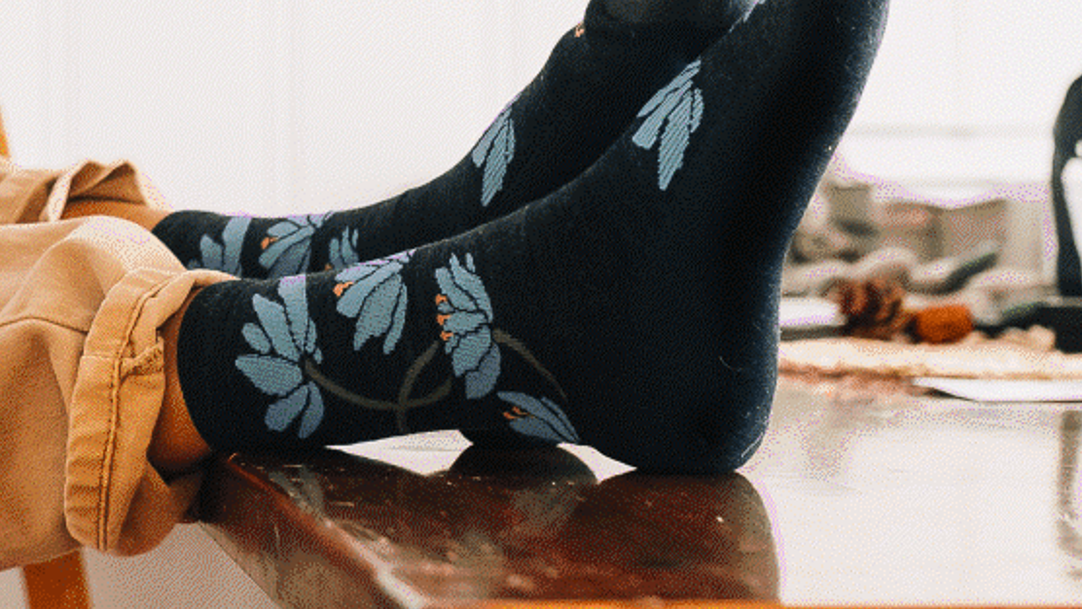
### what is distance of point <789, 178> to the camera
roughly 701mm

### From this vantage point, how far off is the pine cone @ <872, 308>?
roughly 1280mm

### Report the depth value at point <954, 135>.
roughly 1546mm

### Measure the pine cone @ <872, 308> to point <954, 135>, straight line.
roughly 322mm

